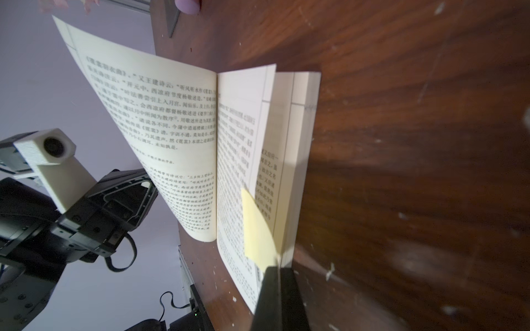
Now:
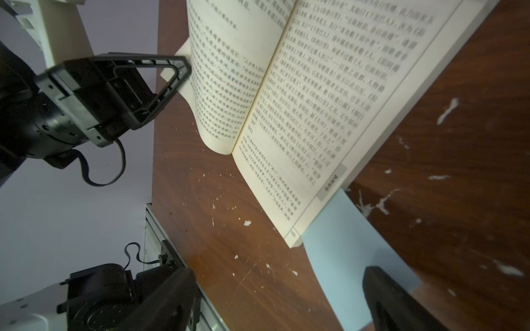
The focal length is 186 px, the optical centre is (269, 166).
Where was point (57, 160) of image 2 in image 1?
[88, 258]
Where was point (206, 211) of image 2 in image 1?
[211, 274]
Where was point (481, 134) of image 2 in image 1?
[356, 303]
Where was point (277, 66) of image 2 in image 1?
[224, 176]
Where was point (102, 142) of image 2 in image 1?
[110, 250]
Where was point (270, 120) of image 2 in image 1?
[229, 220]
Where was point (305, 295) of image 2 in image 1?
out of view
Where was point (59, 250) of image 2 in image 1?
[116, 297]
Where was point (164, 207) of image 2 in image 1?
[188, 254]
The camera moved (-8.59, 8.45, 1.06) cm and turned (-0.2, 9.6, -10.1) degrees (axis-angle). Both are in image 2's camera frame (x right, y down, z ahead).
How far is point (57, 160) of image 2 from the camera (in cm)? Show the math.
Match in image 1: (88, 258)
Lens distortion: small, but non-square pixels can throw off triangulation
Estimated depth ≈ 22.7 cm
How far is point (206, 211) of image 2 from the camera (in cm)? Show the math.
Match in image 1: (211, 274)
Lens distortion: small, but non-square pixels can throw off triangulation
Estimated depth ≈ 29.4 cm
